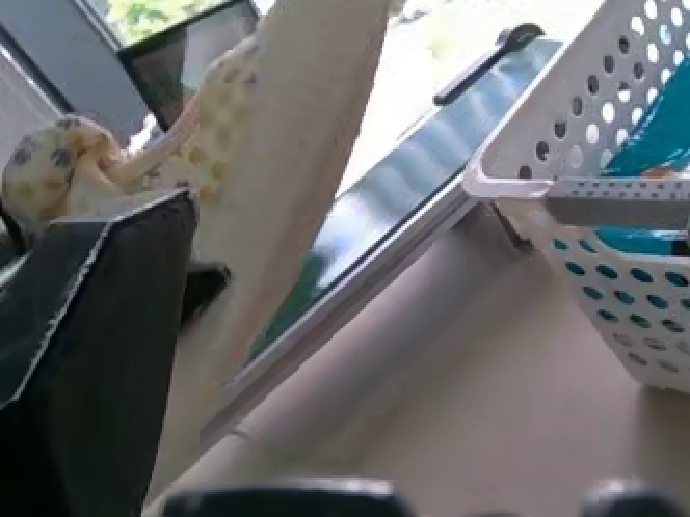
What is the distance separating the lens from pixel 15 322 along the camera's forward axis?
67 mm

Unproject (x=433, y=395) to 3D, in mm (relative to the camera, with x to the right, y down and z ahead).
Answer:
(50, 76, 463)

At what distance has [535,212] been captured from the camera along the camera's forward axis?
0.310m

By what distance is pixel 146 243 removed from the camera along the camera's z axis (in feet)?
0.281

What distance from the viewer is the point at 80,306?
69mm

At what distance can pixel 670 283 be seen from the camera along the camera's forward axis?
297 millimetres

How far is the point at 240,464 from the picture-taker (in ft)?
1.707

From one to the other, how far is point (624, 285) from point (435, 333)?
195mm

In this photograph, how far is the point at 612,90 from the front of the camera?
38.4cm

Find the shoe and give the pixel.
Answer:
(296,160)

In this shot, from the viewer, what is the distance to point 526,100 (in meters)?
0.356

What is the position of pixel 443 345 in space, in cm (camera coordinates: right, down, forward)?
(5.9, 5.1, 49.0)

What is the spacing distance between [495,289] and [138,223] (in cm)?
43.0
